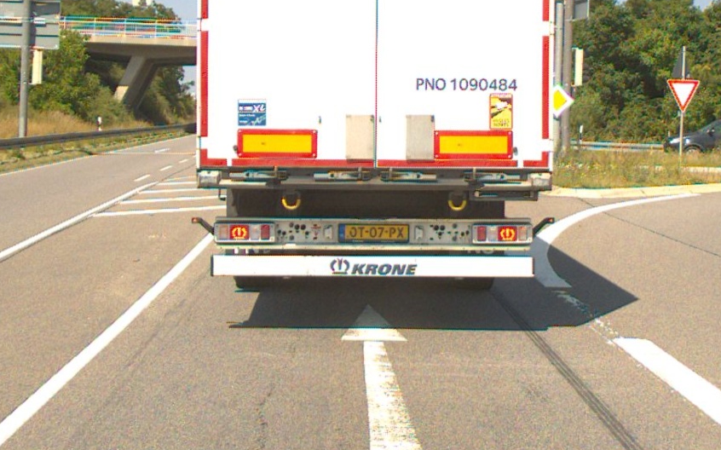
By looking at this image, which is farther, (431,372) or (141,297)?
(141,297)

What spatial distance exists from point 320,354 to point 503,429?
2410 millimetres

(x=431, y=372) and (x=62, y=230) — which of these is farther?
(x=62, y=230)

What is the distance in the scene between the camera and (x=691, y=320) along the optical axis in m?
10.8

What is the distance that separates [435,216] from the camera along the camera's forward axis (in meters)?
12.4

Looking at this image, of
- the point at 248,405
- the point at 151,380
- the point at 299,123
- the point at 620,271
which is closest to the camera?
the point at 248,405

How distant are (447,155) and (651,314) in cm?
244

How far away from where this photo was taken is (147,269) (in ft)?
45.6

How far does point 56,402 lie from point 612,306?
18.0ft

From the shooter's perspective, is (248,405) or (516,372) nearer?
(248,405)

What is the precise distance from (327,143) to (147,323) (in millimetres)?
1844

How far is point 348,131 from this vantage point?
1013cm

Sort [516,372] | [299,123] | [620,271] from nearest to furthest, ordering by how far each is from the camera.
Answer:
[516,372] → [299,123] → [620,271]

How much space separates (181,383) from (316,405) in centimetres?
99

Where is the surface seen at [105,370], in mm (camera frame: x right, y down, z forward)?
(-1525, 826, 8338)

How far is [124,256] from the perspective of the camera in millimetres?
15147

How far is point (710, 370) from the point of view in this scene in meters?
8.68

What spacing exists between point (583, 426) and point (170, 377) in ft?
8.33

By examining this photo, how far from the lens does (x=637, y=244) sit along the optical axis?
1714 centimetres

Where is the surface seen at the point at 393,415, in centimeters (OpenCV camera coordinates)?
(17, 94, 723)

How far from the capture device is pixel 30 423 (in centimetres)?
701

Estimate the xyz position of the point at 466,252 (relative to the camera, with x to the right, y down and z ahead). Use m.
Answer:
(0.95, 0.23, 12.28)

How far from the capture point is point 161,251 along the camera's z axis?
51.5 ft
